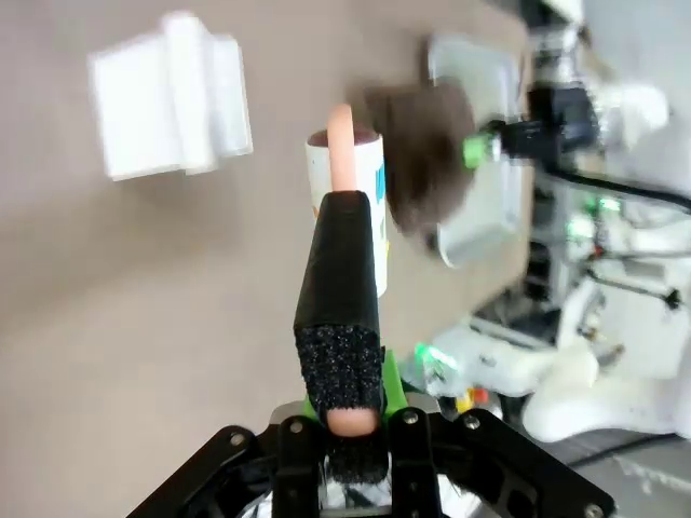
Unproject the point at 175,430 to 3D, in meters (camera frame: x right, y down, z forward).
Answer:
(-0.195, 0.166, 0.377)

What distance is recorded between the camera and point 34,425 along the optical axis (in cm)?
26.1

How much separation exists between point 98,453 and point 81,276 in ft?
0.617

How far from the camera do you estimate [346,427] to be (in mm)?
104

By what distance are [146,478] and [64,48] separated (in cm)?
43.9

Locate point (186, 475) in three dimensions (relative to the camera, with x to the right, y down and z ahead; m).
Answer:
(-0.043, 0.051, 0.086)

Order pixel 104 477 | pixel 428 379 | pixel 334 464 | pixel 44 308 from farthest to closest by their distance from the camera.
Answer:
pixel 428 379, pixel 104 477, pixel 44 308, pixel 334 464

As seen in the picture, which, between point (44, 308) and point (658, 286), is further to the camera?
point (658, 286)

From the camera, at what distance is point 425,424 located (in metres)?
0.103

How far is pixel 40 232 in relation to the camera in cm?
24.5

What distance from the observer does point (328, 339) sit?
0.090 meters

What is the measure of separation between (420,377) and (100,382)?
30.00 inches

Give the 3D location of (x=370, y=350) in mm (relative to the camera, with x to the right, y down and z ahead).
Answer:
(4, 17, 93)

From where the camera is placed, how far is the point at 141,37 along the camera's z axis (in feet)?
0.843

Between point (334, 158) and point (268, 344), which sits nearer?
point (334, 158)

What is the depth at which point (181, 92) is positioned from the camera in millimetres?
225

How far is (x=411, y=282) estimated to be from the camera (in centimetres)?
60.4

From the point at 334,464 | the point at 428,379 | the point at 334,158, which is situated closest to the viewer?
the point at 334,464

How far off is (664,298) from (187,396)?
2.510 m

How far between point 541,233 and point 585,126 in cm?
171.0

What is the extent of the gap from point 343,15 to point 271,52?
0.387 feet

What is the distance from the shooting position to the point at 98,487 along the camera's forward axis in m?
0.318

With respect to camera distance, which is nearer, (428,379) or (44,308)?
(44,308)
